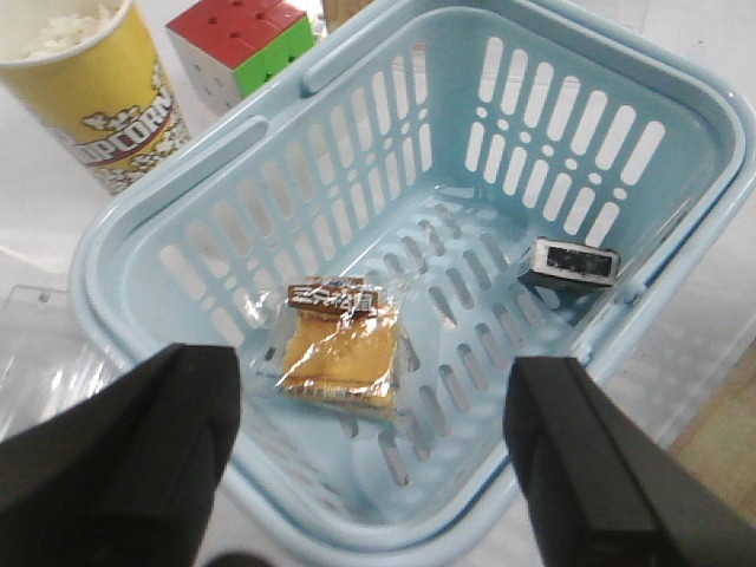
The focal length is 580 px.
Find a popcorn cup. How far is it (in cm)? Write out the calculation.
Location: (98, 89)
Edge pixels: (40, 120), (143, 23)
Apparent span = sqrt((143 - 40)^2 + (120 - 23)^2) = 141 px
Actual span ≈ 10.1 cm
Depth = focal length * actual span / apparent span = 580 * 10.1 / 141 = 41.5 cm
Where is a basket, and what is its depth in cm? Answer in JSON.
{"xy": [447, 132], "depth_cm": 45.8}
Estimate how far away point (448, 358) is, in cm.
42.5
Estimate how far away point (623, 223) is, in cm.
39.3
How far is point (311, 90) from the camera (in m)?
0.332
